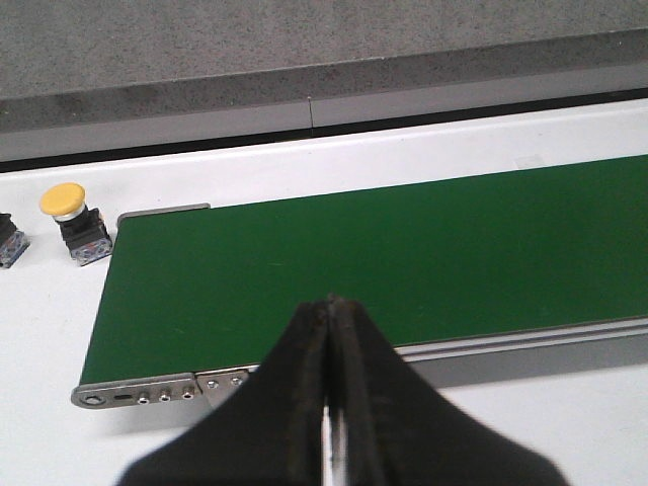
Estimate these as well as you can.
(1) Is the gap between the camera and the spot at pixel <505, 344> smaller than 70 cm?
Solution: yep
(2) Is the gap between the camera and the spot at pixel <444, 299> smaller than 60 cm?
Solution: yep
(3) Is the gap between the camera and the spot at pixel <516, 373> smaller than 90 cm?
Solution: yep
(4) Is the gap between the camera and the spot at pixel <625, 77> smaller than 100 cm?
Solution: yep
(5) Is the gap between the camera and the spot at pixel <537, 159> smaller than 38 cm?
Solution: nope
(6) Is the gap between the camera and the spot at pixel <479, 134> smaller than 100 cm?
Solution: yep
